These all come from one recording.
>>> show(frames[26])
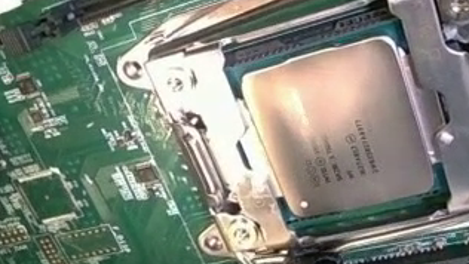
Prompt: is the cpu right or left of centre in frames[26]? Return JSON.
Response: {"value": "right"}

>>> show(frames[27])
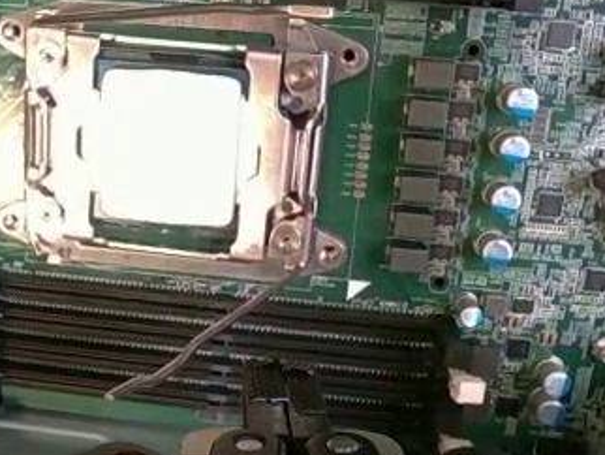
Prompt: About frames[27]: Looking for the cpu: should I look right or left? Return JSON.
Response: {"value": "left"}

